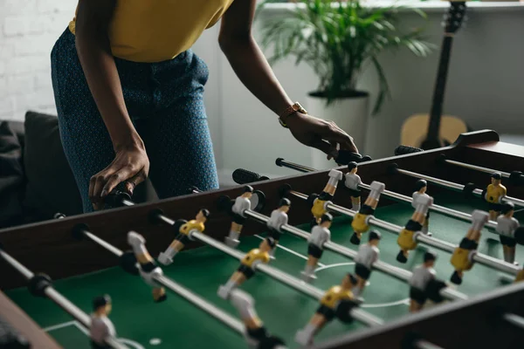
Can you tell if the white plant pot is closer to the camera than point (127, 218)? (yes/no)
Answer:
no
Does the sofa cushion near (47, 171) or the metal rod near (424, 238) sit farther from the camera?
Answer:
the sofa cushion
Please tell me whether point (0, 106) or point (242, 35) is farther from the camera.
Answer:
point (0, 106)
